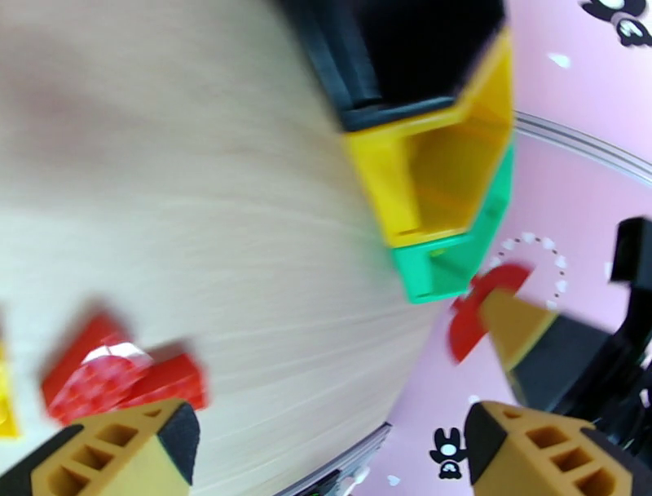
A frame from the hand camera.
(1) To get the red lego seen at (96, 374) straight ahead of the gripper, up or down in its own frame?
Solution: down
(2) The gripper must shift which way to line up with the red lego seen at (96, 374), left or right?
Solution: left
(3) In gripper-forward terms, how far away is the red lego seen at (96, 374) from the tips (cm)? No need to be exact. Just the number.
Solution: 3
